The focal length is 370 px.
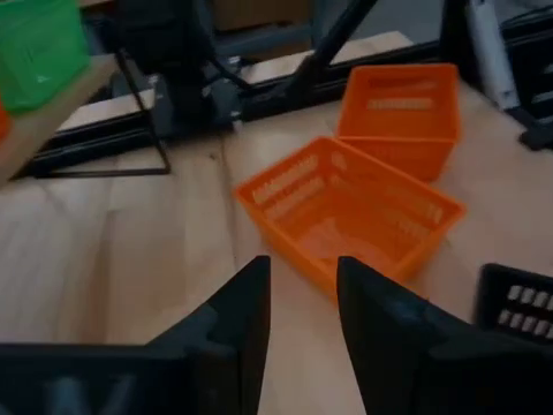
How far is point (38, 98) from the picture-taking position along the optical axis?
28.3 cm

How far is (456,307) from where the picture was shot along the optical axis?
274 millimetres

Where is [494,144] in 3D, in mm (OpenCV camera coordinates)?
(235, -68, 400)

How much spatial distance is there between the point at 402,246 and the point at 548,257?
11.1 cm

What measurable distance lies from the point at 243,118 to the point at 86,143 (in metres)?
0.217

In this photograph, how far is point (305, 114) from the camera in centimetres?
50.4

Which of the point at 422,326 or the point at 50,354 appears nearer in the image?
the point at 50,354

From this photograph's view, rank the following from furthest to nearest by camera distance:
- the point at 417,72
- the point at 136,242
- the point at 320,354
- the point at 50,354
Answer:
the point at 417,72 > the point at 136,242 > the point at 320,354 > the point at 50,354

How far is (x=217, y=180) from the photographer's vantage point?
43.1 cm

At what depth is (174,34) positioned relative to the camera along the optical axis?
0.408 meters

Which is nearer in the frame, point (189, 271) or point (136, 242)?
point (189, 271)

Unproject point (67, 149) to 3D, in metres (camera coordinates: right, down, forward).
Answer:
(-0.284, -0.079, 0.504)

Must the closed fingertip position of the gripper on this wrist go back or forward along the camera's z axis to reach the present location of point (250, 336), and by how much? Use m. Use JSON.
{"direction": "back", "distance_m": 0.043}

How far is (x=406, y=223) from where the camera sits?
316 millimetres

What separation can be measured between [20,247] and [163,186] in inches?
6.50

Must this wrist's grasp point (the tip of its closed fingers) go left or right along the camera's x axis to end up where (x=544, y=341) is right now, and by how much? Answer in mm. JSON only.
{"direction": "right", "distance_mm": 164}

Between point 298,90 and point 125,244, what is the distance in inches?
11.59

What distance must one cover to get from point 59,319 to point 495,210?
400mm

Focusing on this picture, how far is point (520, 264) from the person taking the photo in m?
0.291

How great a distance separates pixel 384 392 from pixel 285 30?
2.235m

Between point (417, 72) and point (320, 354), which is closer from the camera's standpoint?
point (320, 354)

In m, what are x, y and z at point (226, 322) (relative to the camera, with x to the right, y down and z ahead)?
(-0.009, 0.020, 0.066)

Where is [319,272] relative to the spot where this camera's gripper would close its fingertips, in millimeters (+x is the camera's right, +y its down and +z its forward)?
(21, 26, 155)

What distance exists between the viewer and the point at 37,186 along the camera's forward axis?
483 mm

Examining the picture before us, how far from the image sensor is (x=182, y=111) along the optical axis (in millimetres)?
492

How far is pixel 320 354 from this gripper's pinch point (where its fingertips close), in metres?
0.178

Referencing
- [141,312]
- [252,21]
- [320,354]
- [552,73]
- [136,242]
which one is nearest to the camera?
[320,354]
